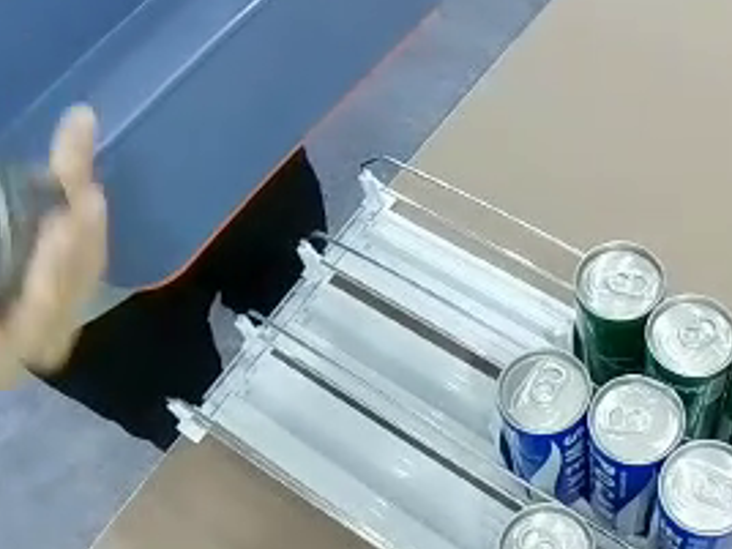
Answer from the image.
What's the z-distance of the spot at pixel [413, 263] from the camera?
73.7cm
Figure out whether the spot at pixel [624, 533] or the spot at pixel [536, 263] is nearer the camera.
The spot at pixel [624, 533]
camera to the dispenser at pixel [364, 348] distance pls
71.0cm
closer to camera: the spot at pixel [400, 471] or the spot at pixel [621, 460]?
The spot at pixel [621, 460]
Is it more than 36cm from the camera to the spot at pixel [591, 285]? Return a boolean.
True
Find the distance between the spot at pixel [558, 430] and the camera.
50.6cm
Report the point-to-point distance between the dispenser at pixel [364, 348] and the spot at pixel [621, 460].
26.1cm
